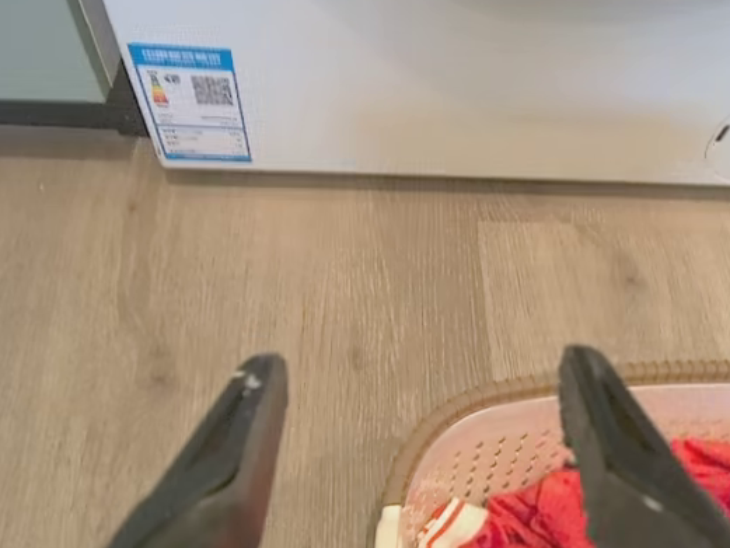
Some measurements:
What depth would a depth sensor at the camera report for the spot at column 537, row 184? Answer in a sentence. The depth is 0.605 meters.
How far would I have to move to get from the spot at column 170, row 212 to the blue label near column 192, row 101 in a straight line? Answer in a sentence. The distance is about 0.114 meters.
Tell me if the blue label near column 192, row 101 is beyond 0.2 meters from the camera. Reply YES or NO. YES
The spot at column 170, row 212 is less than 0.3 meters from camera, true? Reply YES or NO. NO
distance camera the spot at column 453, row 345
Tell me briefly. Around 0.517 meters.
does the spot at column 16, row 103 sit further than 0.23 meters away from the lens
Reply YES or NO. YES
